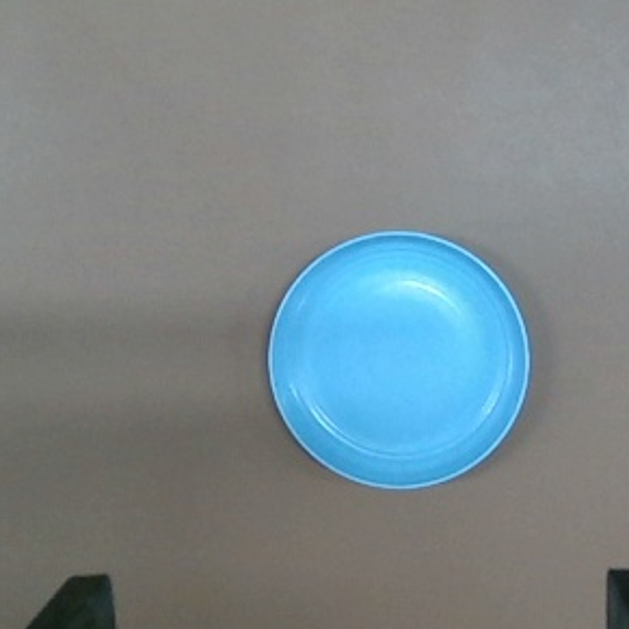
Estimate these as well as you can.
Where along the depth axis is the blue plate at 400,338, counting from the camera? 65.1 cm
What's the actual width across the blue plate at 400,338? 19.7 cm
